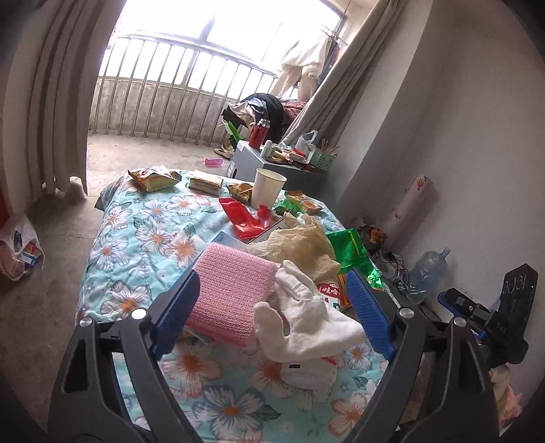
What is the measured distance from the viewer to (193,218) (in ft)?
1.158

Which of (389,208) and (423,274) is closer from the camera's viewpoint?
(423,274)

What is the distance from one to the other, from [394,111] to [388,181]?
2.360ft

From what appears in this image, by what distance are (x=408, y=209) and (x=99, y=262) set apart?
1771 millimetres

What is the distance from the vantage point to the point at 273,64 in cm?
195.3

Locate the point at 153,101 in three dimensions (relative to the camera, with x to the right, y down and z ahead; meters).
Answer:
(-1.216, -1.159, 1.618)

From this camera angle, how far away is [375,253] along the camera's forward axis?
1444 mm

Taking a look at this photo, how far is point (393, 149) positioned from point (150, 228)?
5.643 ft

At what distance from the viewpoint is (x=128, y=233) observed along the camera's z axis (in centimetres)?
26.2

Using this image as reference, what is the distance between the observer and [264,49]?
189.0 centimetres

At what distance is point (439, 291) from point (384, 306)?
6.203ft

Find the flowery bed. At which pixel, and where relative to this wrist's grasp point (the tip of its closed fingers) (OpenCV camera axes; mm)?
[136,238], offset (-207, -2, 134)

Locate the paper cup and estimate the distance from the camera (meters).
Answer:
[267,187], 0.452 meters

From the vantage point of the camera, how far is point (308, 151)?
1380mm

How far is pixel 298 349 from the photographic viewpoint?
0.535ft

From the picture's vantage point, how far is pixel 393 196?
1.696m

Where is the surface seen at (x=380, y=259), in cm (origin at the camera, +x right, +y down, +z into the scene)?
(81.5, 32.6, 143.7)

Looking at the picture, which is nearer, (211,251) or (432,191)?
(211,251)

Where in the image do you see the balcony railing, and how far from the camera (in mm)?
[177, 85], 1633 mm

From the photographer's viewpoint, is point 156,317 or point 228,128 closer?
point 156,317
